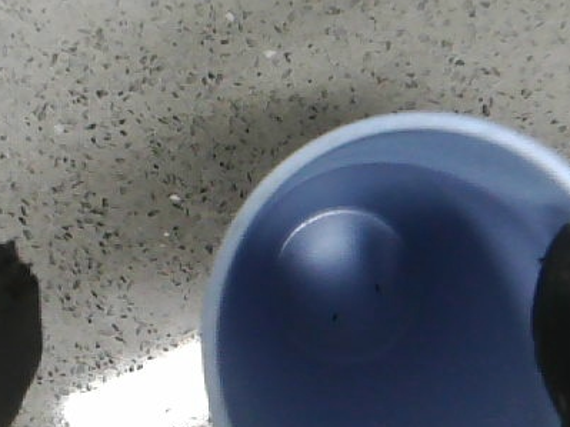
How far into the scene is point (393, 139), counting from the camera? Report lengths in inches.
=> roughly 5.4 in
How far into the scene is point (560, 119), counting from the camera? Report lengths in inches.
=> roughly 8.9 in
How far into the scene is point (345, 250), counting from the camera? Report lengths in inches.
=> roughly 8.9 in
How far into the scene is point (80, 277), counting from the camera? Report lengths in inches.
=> roughly 8.9 in
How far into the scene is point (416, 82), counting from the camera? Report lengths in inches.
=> roughly 8.9 in
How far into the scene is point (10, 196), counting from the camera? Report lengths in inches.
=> roughly 8.9 in
